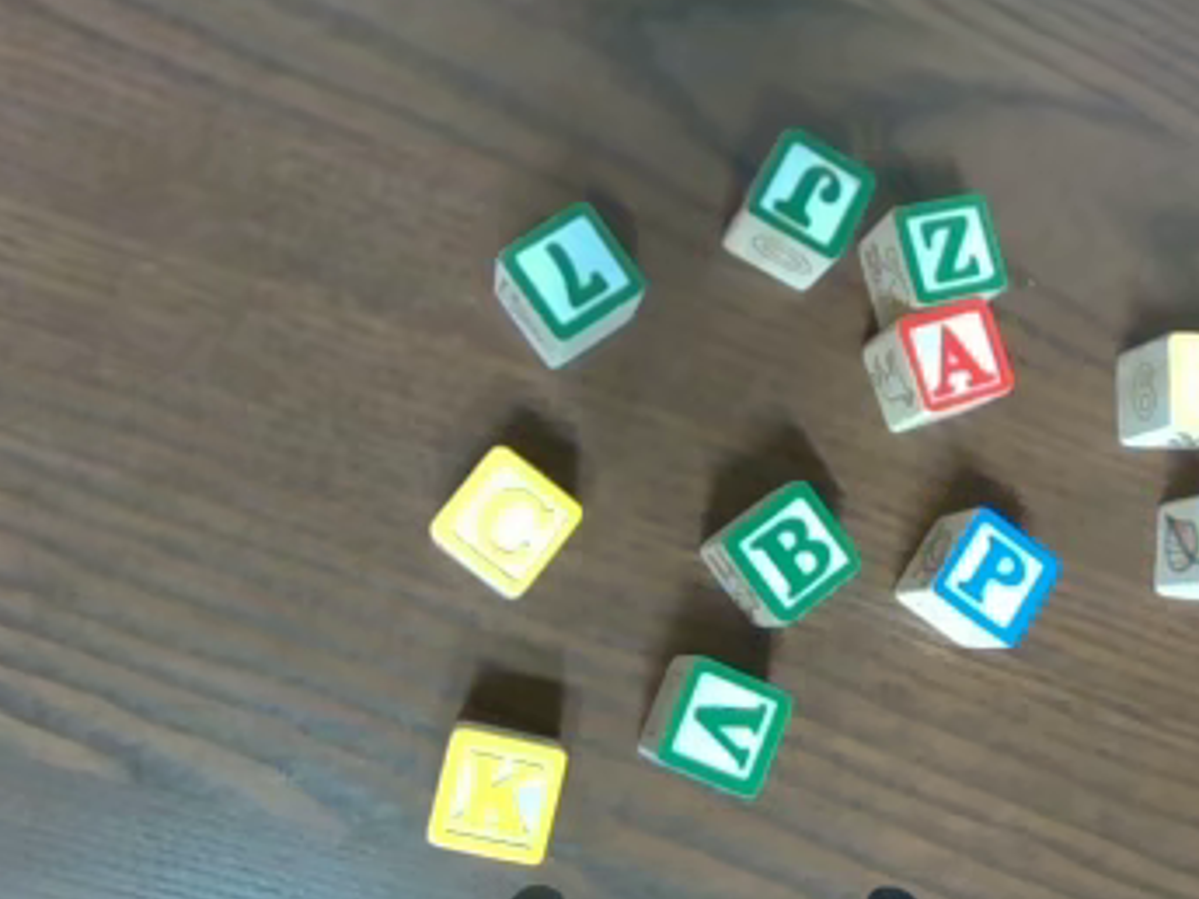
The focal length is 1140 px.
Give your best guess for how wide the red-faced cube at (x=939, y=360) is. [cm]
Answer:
3.9 centimetres
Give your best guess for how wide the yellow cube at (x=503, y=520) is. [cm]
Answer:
3.0 centimetres
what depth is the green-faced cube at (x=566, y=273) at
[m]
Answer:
0.304 metres
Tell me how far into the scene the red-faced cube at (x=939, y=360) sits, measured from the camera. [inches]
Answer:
12.8 inches
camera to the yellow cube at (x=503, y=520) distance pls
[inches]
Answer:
11.7 inches
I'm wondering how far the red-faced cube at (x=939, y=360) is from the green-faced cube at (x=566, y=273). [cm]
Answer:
10.8 centimetres
